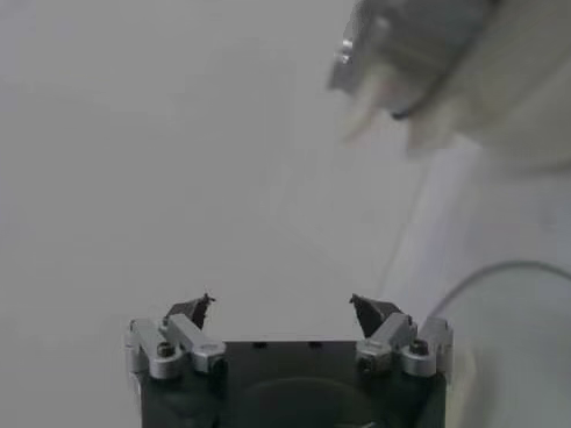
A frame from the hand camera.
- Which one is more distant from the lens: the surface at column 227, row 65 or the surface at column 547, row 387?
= surface at column 227, row 65
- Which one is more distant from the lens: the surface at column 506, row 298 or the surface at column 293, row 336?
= surface at column 293, row 336
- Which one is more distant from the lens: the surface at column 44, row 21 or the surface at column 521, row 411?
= surface at column 44, row 21
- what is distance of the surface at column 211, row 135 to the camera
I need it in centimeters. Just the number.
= 59.3
